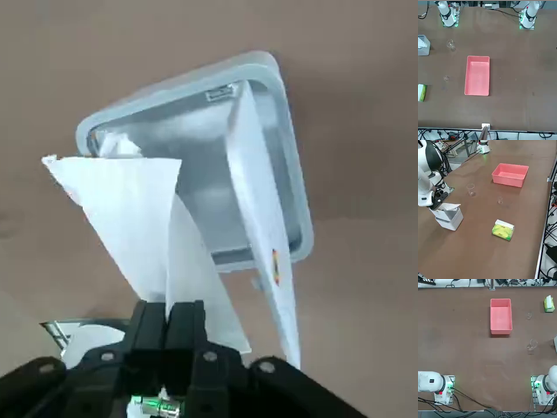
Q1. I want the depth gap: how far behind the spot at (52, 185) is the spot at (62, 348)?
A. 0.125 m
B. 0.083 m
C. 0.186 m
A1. C

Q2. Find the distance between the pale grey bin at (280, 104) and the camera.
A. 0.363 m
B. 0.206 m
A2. B

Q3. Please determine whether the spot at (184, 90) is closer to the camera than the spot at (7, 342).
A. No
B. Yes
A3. B

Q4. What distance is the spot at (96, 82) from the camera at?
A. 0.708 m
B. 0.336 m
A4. B

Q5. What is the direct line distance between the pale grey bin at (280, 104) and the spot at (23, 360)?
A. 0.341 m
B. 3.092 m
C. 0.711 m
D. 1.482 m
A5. C

